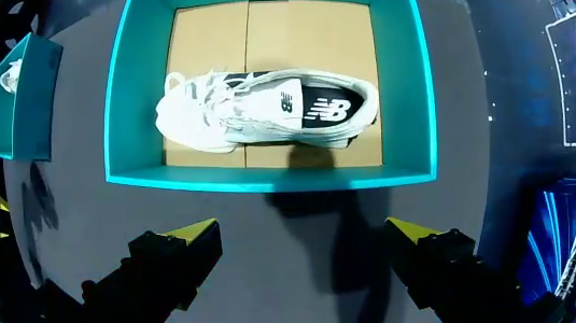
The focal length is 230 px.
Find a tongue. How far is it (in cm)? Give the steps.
Location: (274, 102)
Edge pixels: (242, 103), (301, 103)
Size in pixels = 301 - 242 = 59 px
Actual size ≈ 6.4 cm
Distance = focal length * actual size / size in pixels = 230 * 6.4 / 59 = 24.9 cm
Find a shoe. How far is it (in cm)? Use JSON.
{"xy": [214, 113], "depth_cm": 23.8}
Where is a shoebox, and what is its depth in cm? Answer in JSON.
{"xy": [262, 5], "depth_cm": 33.6}
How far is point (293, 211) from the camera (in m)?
0.341
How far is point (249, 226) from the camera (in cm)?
33.6
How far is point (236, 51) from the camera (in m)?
0.333
